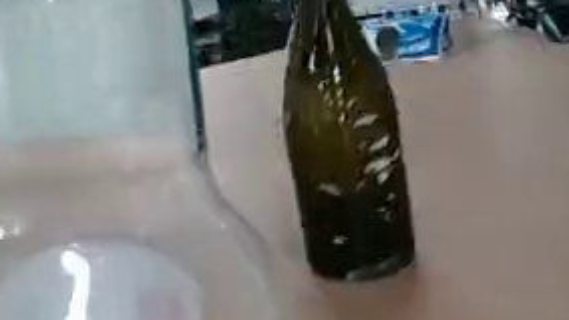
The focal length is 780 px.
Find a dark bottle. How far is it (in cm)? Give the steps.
Location: (340, 105)
Endpoints: (286, 83), (382, 70)
Size in pixels = √((382 − 286)² + (83 − 70)²) = 97 px
Real size ≈ 7.0 cm
Distance = focal length × real size / size in pixels = 780 × 7.0 / 97 = 56.3 cm
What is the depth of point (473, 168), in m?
0.770
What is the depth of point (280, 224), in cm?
73.9
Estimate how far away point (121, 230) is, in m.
0.094
